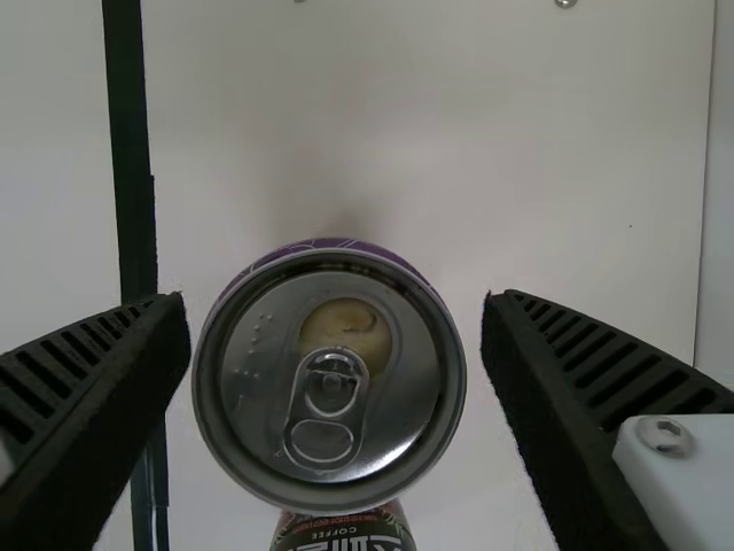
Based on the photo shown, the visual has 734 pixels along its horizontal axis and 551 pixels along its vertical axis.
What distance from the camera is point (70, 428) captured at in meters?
0.069

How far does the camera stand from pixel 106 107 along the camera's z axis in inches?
8.80

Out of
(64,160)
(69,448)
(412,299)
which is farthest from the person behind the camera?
(64,160)

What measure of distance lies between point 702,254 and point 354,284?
0.840ft

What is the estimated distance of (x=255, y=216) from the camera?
233 mm

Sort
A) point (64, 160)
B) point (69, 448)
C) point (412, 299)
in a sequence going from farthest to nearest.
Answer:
point (64, 160) > point (412, 299) > point (69, 448)

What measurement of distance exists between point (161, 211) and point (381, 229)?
0.114 meters

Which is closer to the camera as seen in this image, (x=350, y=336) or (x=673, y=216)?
(x=350, y=336)

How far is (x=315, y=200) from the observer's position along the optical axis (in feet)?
0.770

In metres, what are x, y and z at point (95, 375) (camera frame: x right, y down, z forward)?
(-0.050, 0.018, 0.082)

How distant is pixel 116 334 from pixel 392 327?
0.059 metres

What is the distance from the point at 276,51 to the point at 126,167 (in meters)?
0.096

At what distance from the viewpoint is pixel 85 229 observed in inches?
8.96

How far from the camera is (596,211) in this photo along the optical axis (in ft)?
0.808

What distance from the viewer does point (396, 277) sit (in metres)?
0.089

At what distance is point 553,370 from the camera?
84 mm

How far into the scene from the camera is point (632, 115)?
243 millimetres

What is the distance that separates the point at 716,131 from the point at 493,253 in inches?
5.55

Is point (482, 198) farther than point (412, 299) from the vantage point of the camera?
Yes

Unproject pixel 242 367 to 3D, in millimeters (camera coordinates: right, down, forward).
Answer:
(-25, 19, 90)

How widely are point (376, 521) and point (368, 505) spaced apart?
0.330ft

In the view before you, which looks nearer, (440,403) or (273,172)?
(440,403)

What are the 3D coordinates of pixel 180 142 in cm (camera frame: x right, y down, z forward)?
(-9.5, -6.7, 22.8)
